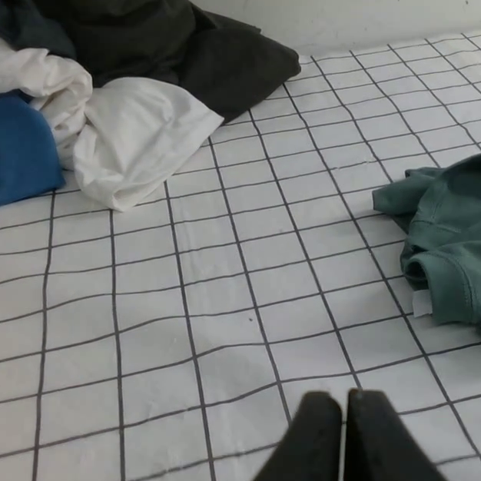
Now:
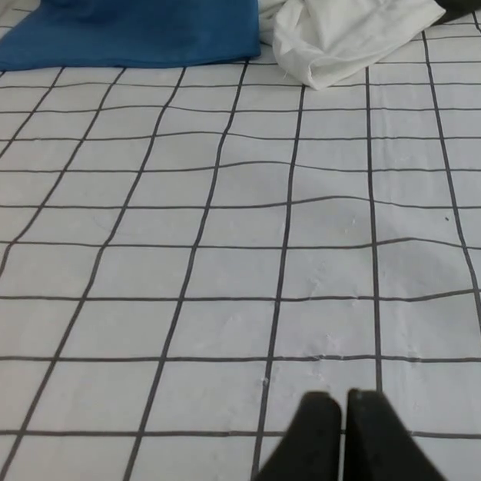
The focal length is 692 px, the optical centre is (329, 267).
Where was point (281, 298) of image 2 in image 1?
[124, 425]
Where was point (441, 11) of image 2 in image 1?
[220, 119]
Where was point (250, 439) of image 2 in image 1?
out of view
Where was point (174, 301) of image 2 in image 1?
[30, 451]
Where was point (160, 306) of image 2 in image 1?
[19, 459]
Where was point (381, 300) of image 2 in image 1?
[207, 406]
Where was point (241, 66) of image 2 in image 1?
[49, 197]
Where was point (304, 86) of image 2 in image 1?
[111, 210]
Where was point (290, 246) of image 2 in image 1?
[124, 374]
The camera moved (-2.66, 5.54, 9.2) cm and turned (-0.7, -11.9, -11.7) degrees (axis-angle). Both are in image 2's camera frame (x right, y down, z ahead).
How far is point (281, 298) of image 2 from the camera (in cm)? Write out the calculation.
Match in image 1: (124, 425)
Lens distortion: small
Corrected for the turn = (124, 425) rotated by (0.7, 11.9, 11.7) degrees = (247, 381)
Parallax in y = 381 − 298 = 83 px
Pixels from centre = 381 − 267 = 114 px
Depth = (focal length × move down − pixels from centre × move ahead) ÷ parallax = (692 × 5.54 − 114 × 9.2) ÷ 83 = (3833.68 − 1048.8) ÷ 83 = 2784.88 ÷ 83 = 33.6 cm
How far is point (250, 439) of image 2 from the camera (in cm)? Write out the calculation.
Match in image 1: out of view, so can't triangulate
Depth ≈ 27.4 cm
